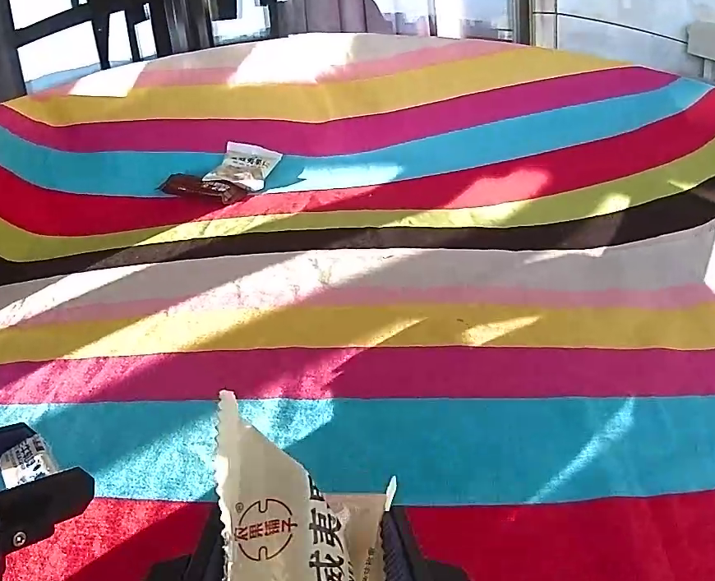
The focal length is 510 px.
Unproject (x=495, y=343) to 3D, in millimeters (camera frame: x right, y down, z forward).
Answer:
(77, 28, 276)

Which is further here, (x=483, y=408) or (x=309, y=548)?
(x=483, y=408)

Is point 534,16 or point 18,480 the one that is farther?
point 534,16

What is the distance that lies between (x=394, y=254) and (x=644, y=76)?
1.360ft

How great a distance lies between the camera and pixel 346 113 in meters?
0.547

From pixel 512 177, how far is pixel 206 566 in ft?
1.529

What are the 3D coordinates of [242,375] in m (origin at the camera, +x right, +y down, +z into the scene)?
(-0.061, 0.044, 0.258)

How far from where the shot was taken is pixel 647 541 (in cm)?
16.0

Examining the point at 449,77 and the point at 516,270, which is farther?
the point at 449,77

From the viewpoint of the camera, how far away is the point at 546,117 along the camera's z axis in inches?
20.08

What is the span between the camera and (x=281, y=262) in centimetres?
37.3

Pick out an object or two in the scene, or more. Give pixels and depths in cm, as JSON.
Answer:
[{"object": "table", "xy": [470, 358], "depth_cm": 26.5}, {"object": "white nut pouch", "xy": [294, 573], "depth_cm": 8.9}]

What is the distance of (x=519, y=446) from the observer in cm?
20.9

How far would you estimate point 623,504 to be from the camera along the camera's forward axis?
0.581ft

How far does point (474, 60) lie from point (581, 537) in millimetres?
514

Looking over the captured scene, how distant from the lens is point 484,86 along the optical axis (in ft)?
1.750

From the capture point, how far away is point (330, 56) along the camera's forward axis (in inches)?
21.08

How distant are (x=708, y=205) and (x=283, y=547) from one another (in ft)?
1.448
